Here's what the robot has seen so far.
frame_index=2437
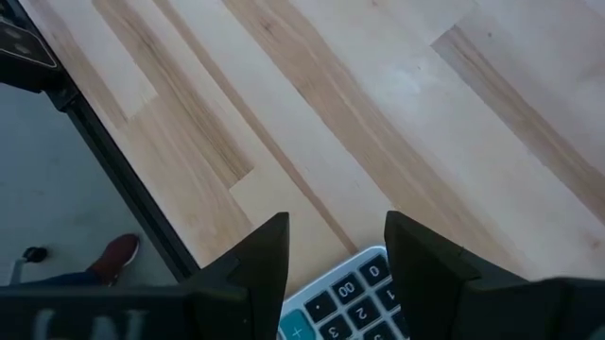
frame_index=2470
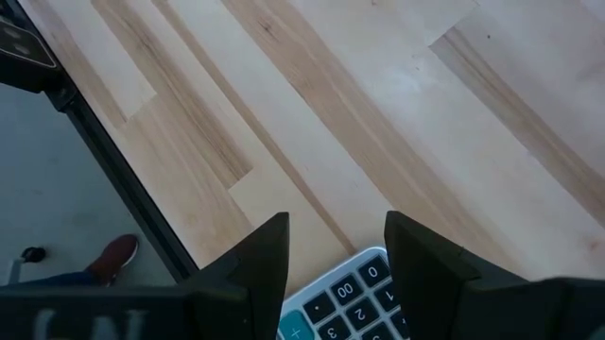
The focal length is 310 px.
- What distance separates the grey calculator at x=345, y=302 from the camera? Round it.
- About 0.19 metres
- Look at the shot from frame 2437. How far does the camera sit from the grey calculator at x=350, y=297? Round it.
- About 0.19 metres
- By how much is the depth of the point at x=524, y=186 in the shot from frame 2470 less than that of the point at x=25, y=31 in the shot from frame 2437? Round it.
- 0.05 metres
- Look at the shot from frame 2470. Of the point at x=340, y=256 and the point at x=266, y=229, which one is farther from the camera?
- The point at x=340, y=256
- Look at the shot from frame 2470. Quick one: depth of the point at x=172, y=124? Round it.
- About 0.24 metres
